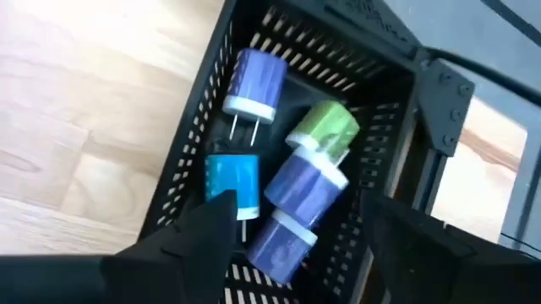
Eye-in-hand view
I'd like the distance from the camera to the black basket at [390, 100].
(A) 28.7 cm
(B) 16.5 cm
(B)
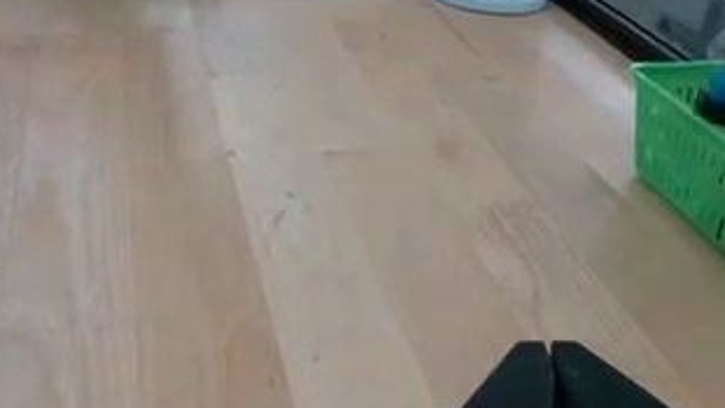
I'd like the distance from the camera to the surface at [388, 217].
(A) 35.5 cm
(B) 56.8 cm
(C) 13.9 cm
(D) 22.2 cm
(A)
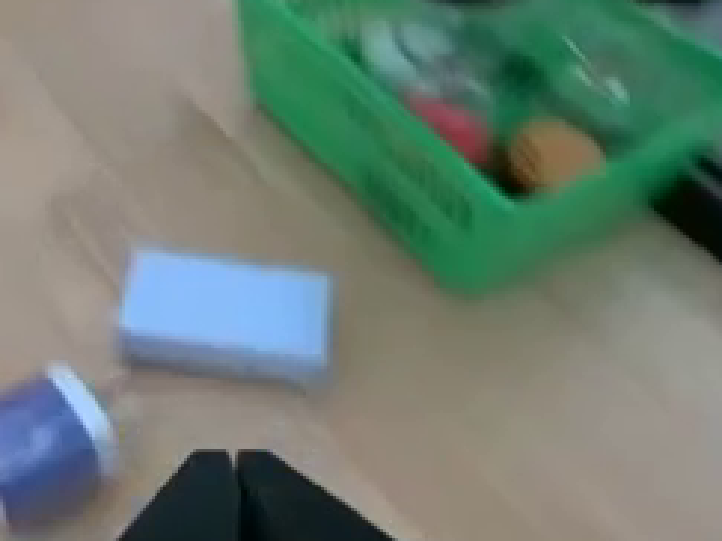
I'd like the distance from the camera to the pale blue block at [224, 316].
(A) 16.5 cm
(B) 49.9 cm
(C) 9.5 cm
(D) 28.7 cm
(D)
